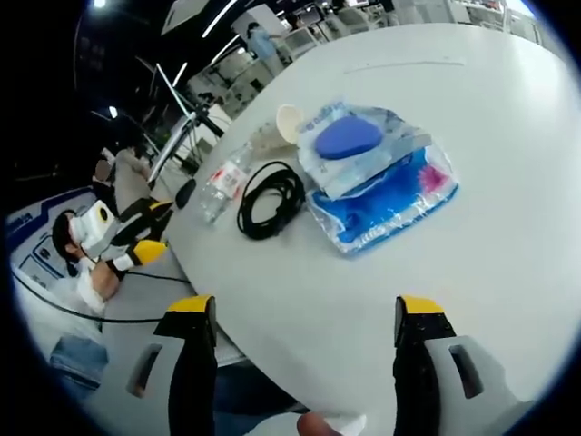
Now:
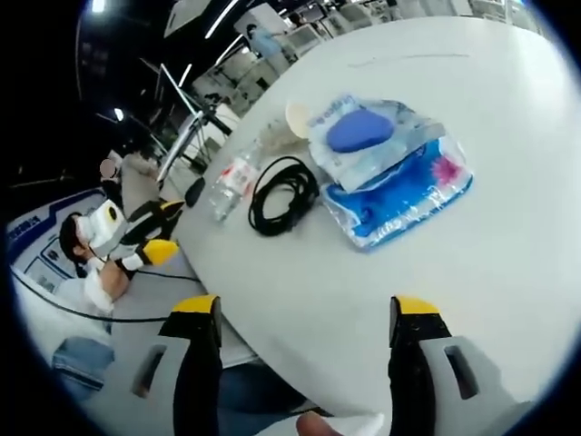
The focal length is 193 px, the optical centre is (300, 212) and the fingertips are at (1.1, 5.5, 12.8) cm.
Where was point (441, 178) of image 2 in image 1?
[426, 186]
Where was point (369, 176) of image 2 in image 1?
[353, 184]
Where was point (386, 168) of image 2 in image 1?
[371, 176]
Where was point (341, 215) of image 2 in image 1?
[326, 222]
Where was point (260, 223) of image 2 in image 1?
[249, 227]
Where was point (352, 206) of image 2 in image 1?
[337, 213]
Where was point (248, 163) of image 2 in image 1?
[238, 167]
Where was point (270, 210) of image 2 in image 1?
[259, 214]
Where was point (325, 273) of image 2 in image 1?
[310, 277]
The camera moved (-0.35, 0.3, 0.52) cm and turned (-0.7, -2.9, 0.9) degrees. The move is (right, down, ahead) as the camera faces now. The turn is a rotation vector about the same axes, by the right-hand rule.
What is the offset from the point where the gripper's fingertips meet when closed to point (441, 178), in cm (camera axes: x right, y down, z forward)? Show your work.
In image 1: (426, 186)
Lens distortion: too large to triangulate
Estimated depth ≈ 14.3 cm
Right of the camera ≈ 13.2 cm
Down from the camera ≈ -3.2 cm
From the fingertips = (right, down, depth) - fingertips = (13.2, -3.2, 14.3) - (1.1, 5.5, 12.8) = (12.1, -8.7, 1.5) cm
Is that point where the fingertips would close? no
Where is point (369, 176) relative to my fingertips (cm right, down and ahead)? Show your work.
In image 1: (353, 184)
Lens distortion: small
With the camera's turn undone = (353, 184) rotated by (0.7, 2.9, -0.9) degrees = (363, 180)
Disparity in x = 363 - 369 = -6 px, too small to triangulate
Estimated depth ≈ 14.6 cm
Right of the camera ≈ 5.5 cm
Down from the camera ≈ -2.9 cm
From the fingertips = (right, down, depth) - fingertips = (5.5, -2.9, 14.6) - (1.1, 5.5, 12.8) = (4.4, -8.4, 1.8) cm
Is that point where the fingertips would close? no
